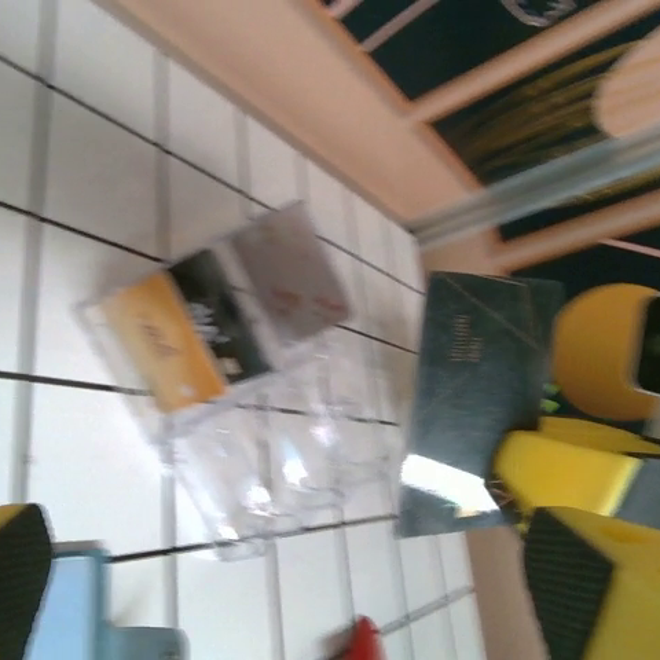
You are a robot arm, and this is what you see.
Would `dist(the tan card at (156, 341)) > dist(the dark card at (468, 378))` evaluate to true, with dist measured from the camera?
Yes.
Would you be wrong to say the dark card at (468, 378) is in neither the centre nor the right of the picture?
Yes.
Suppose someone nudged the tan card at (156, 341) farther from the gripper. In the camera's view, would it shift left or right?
Left.
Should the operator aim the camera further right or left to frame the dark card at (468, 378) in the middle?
Right.
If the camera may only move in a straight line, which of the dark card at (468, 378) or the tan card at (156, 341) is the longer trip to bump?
The tan card.
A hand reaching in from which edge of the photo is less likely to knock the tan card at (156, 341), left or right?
Right.
